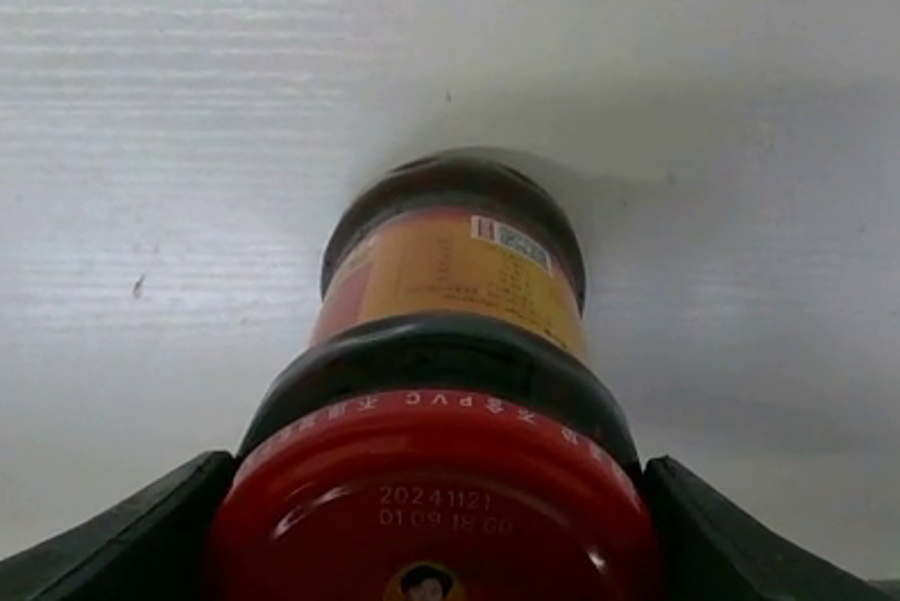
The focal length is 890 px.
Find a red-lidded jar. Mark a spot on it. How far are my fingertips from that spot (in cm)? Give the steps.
Where the fingertips would meet: at (436, 478), depth ≈ 14.9 cm
Red-lidded jar: at (434, 568), depth ≈ 12.0 cm
Ahead = object depth - fingertip depth = 12.0 - 14.9 = -2.9 cm
Right of the fingertips ≈ 0.1 cm
Down from the fingertips ≈ 0.8 cm
Total distance = √(ahead² + right² + down²) = √((-2.9)² + 0.1² + 0.8²) = 3.0 cm
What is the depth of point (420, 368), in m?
0.131
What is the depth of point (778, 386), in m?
0.257
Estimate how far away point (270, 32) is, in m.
0.212
